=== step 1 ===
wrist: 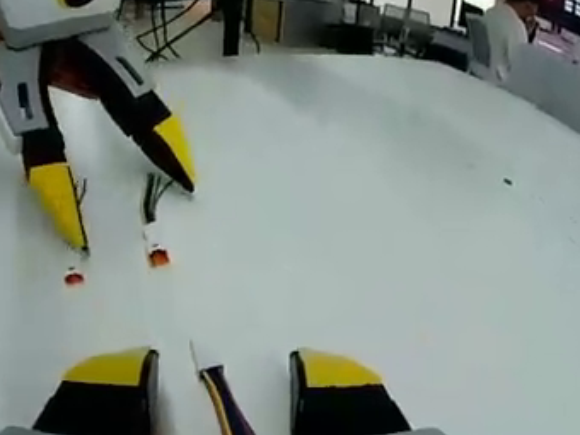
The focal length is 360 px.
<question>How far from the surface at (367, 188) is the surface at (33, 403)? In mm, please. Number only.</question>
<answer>256</answer>
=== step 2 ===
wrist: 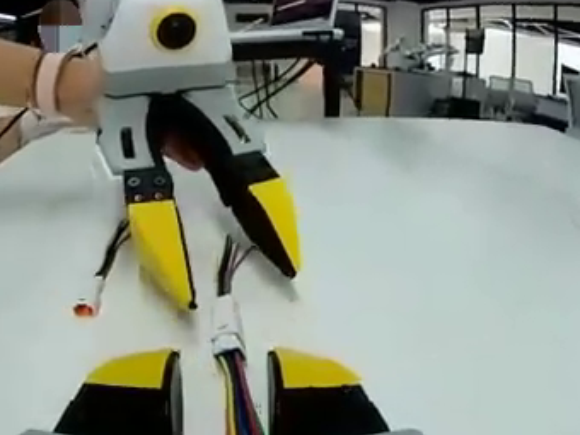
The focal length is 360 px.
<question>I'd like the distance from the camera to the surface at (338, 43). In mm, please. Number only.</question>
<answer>533</answer>
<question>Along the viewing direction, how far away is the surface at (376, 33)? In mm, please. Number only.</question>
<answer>5198</answer>
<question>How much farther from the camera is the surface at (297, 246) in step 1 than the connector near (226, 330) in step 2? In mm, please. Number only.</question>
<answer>81</answer>
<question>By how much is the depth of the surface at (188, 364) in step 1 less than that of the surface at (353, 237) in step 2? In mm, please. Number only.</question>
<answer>87</answer>
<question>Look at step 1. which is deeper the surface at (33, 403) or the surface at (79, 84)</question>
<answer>surface at (79, 84)</answer>
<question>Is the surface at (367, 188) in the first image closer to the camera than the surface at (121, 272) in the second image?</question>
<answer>nope</answer>
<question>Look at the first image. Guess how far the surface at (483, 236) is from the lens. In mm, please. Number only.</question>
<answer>248</answer>
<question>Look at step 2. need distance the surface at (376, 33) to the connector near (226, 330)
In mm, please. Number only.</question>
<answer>6059</answer>
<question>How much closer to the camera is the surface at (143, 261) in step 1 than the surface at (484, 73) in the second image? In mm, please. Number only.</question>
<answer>4598</answer>
